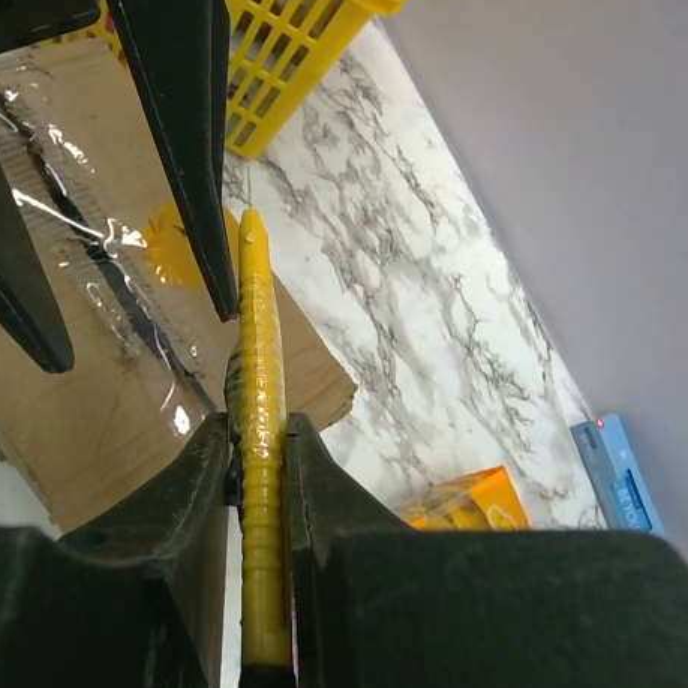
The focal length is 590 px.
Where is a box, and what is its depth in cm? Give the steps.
Location: (607, 459)
Edge pixels: (595, 490), (640, 472)
Apparent span = √((640 - 595)² + (490 - 472)²) = 48 px
True span ≈ 4.9 cm
Depth = focal length · true span / apparent span = 590 · 4.9 / 48 = 60.2 cm
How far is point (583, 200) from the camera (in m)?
0.586
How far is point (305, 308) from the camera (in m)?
0.543
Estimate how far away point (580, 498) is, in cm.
59.8
